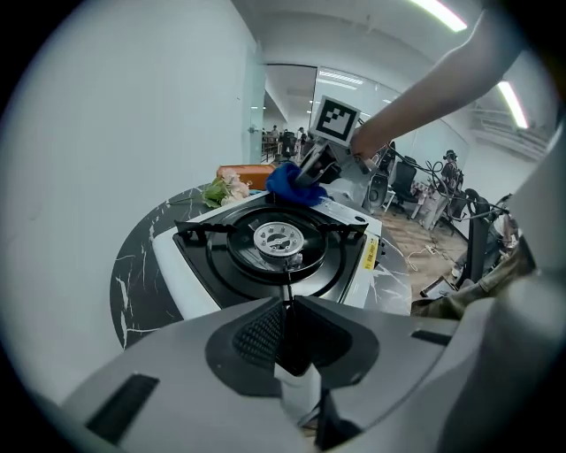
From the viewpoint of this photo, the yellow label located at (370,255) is 17.0 centimeters away.
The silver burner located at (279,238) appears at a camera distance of 16.1 centimeters.
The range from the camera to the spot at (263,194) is 27.4 centimeters.
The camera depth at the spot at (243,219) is 19.7 centimeters.
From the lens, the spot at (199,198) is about 43.3 centimeters away.
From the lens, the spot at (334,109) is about 15.3 centimeters away.
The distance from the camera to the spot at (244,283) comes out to 12.1 centimeters.
